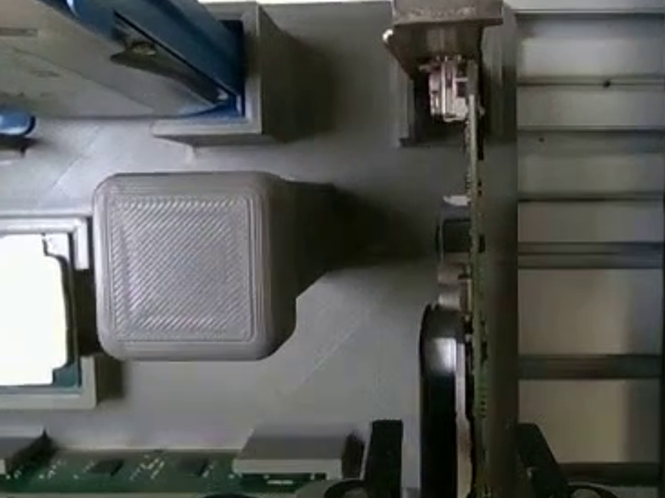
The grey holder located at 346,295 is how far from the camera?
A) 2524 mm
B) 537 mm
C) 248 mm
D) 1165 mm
C

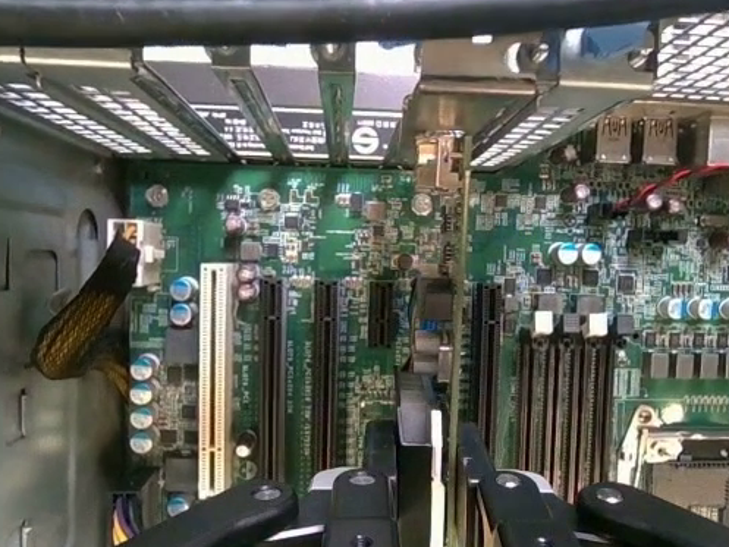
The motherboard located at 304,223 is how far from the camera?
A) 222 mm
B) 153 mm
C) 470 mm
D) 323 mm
A

